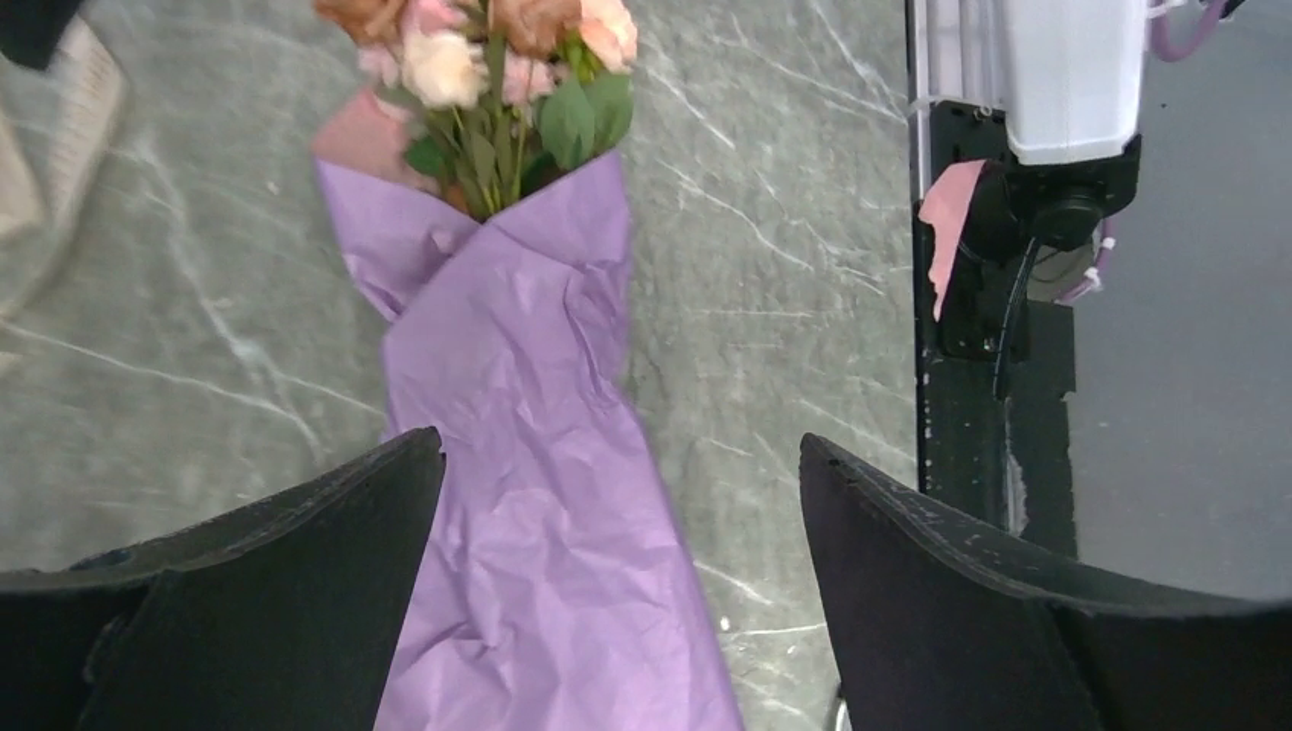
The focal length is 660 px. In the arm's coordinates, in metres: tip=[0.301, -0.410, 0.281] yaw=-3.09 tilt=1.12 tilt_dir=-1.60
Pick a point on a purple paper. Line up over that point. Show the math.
Purple paper: at (558, 640)
Where the gripper would land: (568, 488)
Gap right in the image ≈ -0.002 m
Gap up in the image ≈ -0.073 m
Image right, in the arm's axes = (cos(yaw), sin(yaw)) = (cos(-3.09), sin(-3.09)) = (-0.999, -0.052)
Image up, in the arm's axes = (-sin(yaw), cos(yaw)) = (0.052, -0.999)
Move = gap right × image right + gap up × image up = -0.002 × (-0.999, -0.052) + (-0.073) × (0.052, -0.999) = (-0.002, 0.073) m
Target = tip + move = (0.301, -0.410) + (-0.002, 0.073) = (0.299, -0.337) m
Length of the move = √((-0.002)² + 0.073²) = 0.073 m
Lined up before the move (within 0.02 m)? 0.073 ≥ 0.02, so no
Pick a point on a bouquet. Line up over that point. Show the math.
Bouquet: at (500, 75)
Where the gripper would land: (568, 488)
Gap right in the image ≈ -0.047 m
Gap up in the image ≈ 0.234 m
Image right, in the arm's axes = (cos(yaw), sin(yaw)) = (cos(-3.09), sin(-3.09)) = (-0.999, -0.052)
Image up, in the arm's axes = (-sin(yaw), cos(yaw)) = (0.052, -0.999)
Move = gap right × image right + gap up × image up = -0.047 × (-0.999, -0.052) + 0.234 × (0.052, -0.999) = (0.059, -0.231) m
Target = tip + move = (0.301, -0.410) + (0.059, -0.231) = (0.360, -0.641) m
Length of the move = √(0.059² + (-0.231)²) = 0.238 m
Lined up before the move (within 0.02 m)? 0.238 ≥ 0.02, so no
